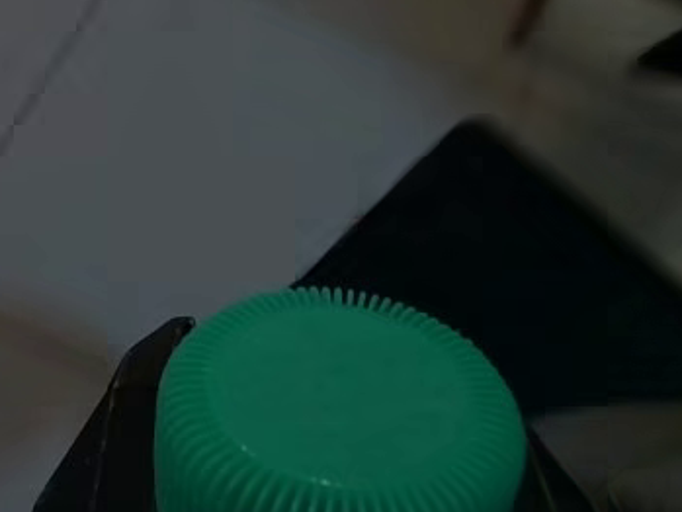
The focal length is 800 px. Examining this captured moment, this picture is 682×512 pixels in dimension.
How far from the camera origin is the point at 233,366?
71mm

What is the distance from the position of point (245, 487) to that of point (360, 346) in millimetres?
19

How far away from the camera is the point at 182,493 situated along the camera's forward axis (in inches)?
2.50

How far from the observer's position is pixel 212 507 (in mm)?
61

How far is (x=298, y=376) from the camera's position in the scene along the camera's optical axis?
0.231ft

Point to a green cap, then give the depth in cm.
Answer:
(333,464), 6.2 cm

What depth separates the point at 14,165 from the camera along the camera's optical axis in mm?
862

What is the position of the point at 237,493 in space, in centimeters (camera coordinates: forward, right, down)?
(6.1, -0.8, 1.8)

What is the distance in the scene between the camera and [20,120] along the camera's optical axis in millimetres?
882

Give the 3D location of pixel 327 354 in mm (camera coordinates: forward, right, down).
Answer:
(73, -1, 9)

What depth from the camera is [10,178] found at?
2.806 ft

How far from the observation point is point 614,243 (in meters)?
1.042
